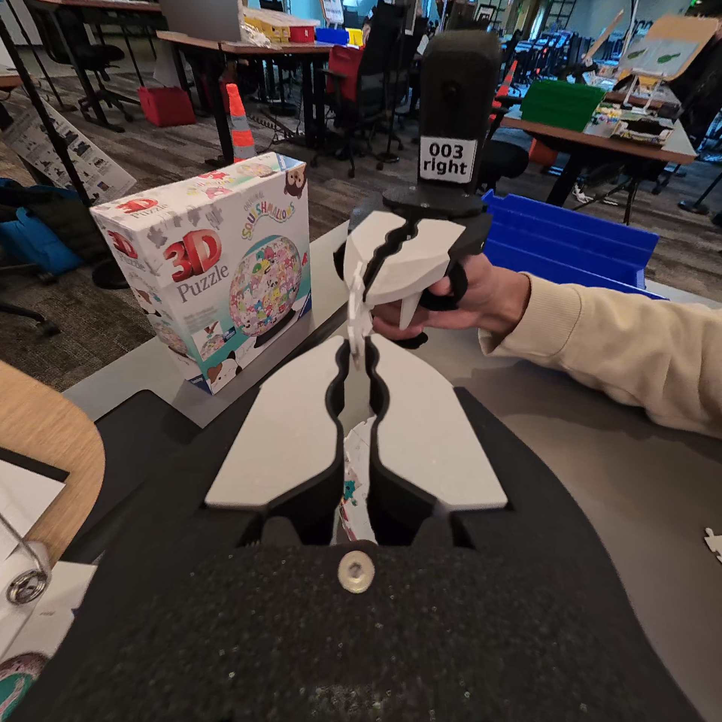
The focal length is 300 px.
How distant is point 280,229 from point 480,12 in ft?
16.698

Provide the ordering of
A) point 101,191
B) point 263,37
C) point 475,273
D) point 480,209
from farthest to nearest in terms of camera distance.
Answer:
point 263,37
point 101,191
point 475,273
point 480,209

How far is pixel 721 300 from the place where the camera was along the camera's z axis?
1.845 m

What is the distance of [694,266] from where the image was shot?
6.913 ft

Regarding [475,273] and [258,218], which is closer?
[475,273]

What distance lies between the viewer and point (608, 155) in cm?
132.0

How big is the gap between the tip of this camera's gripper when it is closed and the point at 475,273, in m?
0.138

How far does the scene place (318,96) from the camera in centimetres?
278.9

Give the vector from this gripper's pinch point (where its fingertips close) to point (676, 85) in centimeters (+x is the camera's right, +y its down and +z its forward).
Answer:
(206.5, -179.1, 183.9)

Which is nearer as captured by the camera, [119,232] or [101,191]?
[119,232]

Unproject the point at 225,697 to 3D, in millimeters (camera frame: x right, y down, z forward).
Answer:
(-17, 42, 37)

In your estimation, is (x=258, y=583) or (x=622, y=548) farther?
(x=622, y=548)

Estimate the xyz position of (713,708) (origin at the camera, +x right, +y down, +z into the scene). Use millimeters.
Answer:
(243, 239, 209)

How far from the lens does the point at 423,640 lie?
0.137 ft

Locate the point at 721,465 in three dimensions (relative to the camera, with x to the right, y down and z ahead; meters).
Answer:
(0.398, 0.116, 0.334)

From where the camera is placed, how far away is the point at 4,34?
901 millimetres

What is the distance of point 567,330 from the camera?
0.297 meters

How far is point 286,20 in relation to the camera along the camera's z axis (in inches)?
92.37

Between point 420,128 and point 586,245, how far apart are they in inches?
18.95

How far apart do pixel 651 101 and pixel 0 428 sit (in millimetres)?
2965

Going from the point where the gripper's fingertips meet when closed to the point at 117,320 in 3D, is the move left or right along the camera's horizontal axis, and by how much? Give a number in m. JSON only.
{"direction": "left", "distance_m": 1.072}

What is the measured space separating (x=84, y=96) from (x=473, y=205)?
5.893 meters

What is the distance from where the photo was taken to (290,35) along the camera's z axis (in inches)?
93.46

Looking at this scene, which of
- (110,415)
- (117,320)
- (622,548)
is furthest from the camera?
(117,320)

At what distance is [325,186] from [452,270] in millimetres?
2759

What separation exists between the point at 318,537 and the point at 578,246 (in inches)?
24.35

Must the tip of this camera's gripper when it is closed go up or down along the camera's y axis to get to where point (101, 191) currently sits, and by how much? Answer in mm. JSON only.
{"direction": "up", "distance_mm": 922}
